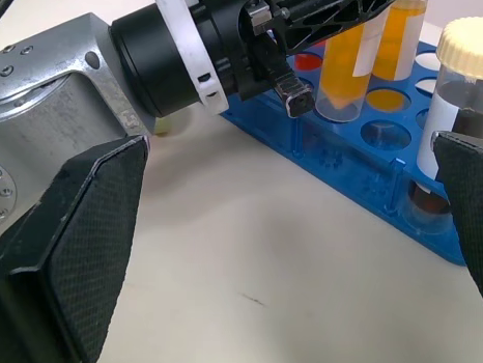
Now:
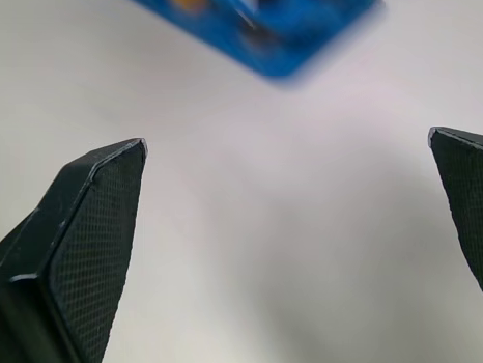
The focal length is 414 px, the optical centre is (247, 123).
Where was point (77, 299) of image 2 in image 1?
on the gripper
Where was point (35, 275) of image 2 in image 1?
on the gripper
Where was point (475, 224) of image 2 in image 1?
on the gripper
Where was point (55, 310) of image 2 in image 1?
on the gripper
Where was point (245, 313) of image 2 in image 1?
out of view
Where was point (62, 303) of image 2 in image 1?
on the gripper
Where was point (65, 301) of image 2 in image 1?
on the gripper
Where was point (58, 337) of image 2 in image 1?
on the gripper
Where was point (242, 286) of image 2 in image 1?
out of view
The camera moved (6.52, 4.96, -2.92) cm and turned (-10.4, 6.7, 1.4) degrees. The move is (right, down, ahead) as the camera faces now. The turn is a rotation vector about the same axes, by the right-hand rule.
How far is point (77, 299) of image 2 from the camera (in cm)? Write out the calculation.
In image 1: it moves with the camera, so can't triangulate
Depth ≈ 6.4 cm
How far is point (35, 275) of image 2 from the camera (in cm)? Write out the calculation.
In image 1: it moves with the camera, so can't triangulate
Depth ≈ 5.6 cm
